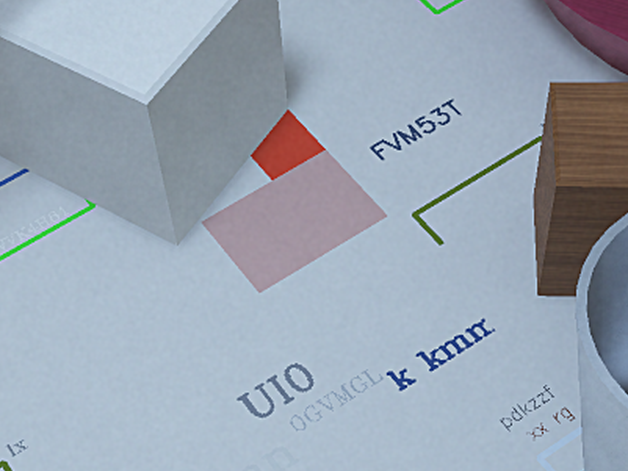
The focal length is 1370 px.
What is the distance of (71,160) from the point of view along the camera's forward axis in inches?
20.31

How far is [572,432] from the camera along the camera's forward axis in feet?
1.54

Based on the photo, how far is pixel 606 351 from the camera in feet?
1.44

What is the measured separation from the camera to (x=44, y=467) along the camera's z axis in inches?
18.50

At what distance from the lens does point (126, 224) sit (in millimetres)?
529

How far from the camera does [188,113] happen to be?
0.48 m

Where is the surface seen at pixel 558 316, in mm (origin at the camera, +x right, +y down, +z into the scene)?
(87, 29, 497)

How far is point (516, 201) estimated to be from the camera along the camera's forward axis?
0.53 meters

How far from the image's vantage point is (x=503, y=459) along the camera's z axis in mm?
465

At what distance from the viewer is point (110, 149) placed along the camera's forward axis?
0.49 metres
